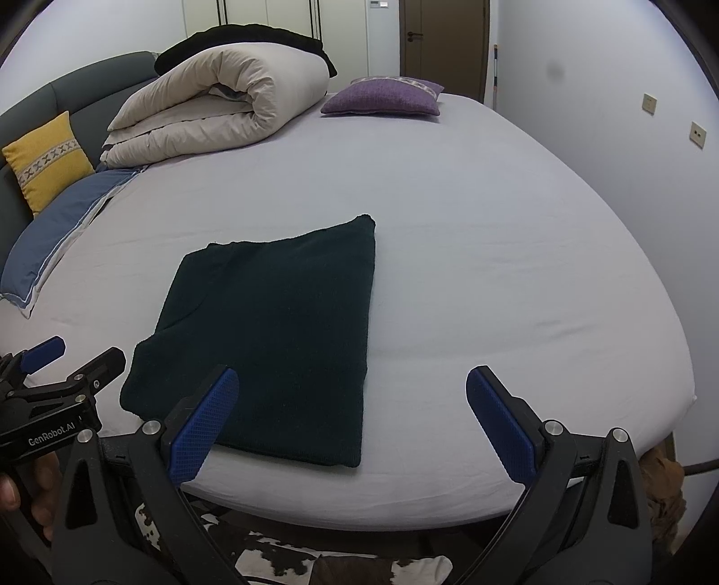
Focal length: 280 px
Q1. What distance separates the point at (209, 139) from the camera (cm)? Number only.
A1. 71.5

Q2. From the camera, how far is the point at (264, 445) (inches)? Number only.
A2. 7.0

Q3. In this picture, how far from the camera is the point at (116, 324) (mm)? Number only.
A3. 266

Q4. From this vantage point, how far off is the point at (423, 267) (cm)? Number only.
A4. 35.3

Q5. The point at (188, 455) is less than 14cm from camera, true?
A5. Yep.

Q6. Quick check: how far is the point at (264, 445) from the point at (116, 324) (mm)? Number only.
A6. 272

